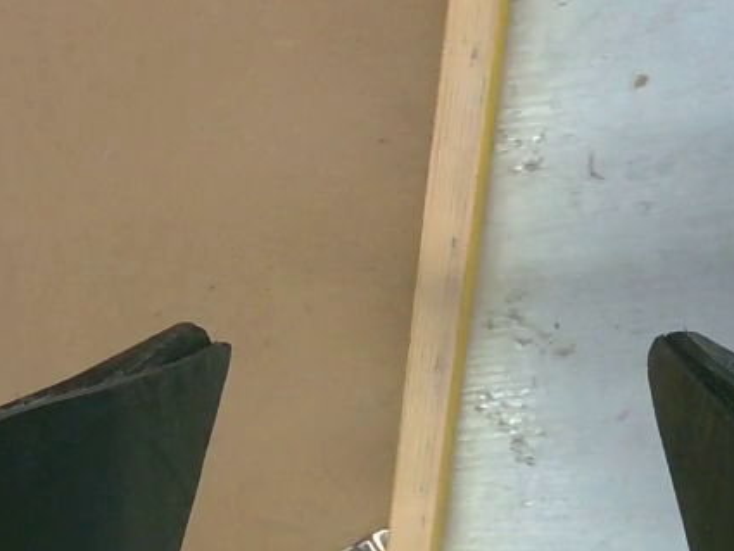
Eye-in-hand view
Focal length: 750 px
Is the spot at pixel column 712, row 436 further back in the scene than the spot at pixel column 149, row 204? True or false?
Answer:
false
What's the distance to the spot at pixel column 178, row 272 from the camera position?
Answer:
10.3 inches
Would you say the spot at pixel column 634, row 534 lies more than 6 inches from where the camera is? True or false?
Answer:
true
what depth is the spot at pixel column 239, row 63 at
Answer:
9.6 inches
